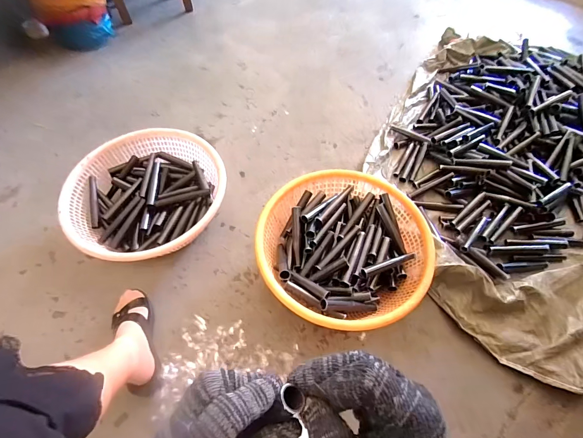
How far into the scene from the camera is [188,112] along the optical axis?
111.5cm

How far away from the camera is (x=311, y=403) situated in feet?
0.683

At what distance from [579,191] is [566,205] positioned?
0.161 feet

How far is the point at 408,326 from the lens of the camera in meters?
0.747

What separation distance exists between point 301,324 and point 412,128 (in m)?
0.736

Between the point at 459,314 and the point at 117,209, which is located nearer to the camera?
the point at 459,314

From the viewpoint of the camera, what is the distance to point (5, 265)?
2.686ft

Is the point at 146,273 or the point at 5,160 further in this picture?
the point at 5,160

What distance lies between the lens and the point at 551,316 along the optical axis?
2.406 feet

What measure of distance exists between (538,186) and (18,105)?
69.29 inches

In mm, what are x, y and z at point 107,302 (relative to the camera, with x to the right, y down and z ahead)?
(-456, 205, 773)

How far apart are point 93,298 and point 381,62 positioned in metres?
1.284

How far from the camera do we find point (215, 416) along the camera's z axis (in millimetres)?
183

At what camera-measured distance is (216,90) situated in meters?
1.170

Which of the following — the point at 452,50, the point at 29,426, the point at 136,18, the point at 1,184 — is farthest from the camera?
the point at 136,18

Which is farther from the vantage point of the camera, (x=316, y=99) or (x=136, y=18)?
(x=136, y=18)

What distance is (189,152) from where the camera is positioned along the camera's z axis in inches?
36.24

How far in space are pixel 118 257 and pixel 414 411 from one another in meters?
0.721

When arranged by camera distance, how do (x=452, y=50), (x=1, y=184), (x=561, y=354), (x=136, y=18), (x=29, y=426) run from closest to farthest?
1. (x=29, y=426)
2. (x=561, y=354)
3. (x=1, y=184)
4. (x=452, y=50)
5. (x=136, y=18)

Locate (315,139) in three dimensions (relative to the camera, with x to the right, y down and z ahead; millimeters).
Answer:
(80, -266, 1046)

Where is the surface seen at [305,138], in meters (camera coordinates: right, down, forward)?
(0.047, -0.273, 1.053)

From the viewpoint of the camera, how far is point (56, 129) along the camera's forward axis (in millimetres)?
1093

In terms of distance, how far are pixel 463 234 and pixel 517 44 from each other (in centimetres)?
96.0
